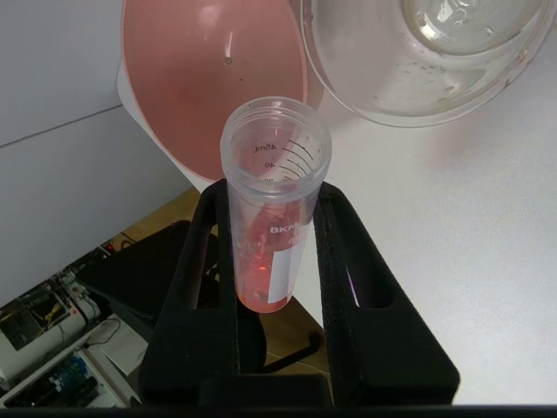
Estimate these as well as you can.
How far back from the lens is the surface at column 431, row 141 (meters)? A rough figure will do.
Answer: 0.25
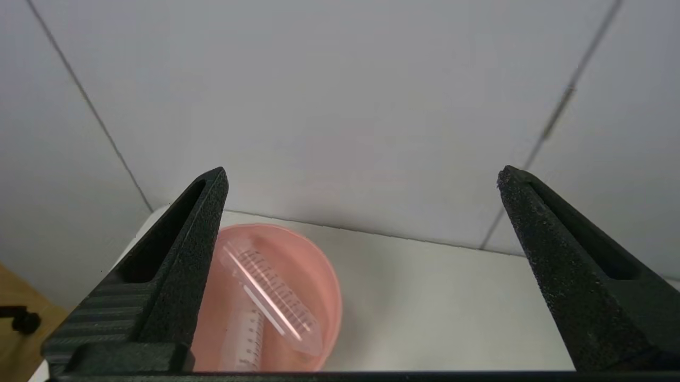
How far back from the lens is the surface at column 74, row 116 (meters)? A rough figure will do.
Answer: 0.33
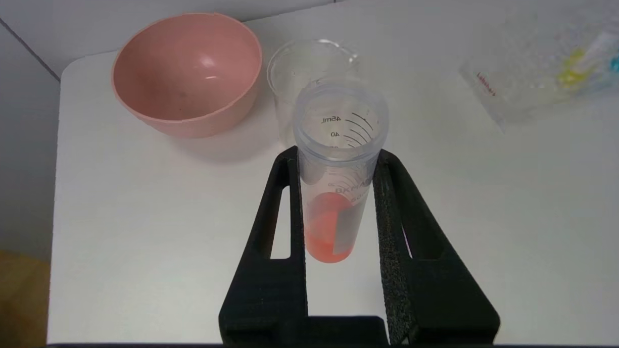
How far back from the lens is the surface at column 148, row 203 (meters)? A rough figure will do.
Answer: 0.35
